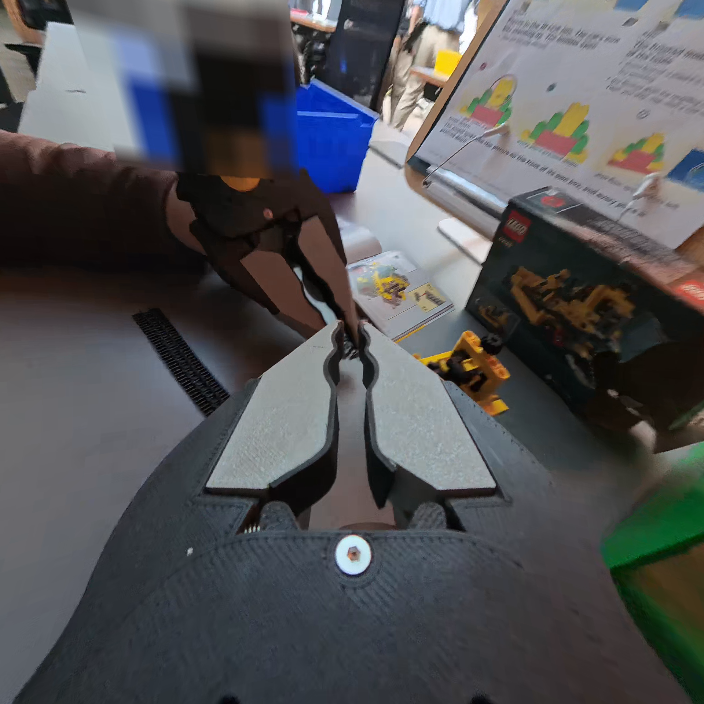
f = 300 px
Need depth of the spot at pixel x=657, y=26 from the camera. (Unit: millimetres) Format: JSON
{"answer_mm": 240}
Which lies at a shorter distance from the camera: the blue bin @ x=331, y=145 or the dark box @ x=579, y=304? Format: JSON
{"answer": "dark box"}
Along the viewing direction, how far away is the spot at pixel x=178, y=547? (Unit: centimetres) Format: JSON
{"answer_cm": 5.4}
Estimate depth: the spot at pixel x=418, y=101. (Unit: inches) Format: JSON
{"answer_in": 100.1}
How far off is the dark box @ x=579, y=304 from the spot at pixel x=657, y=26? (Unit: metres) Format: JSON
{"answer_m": 0.247}
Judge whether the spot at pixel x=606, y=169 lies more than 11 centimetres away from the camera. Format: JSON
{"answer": true}
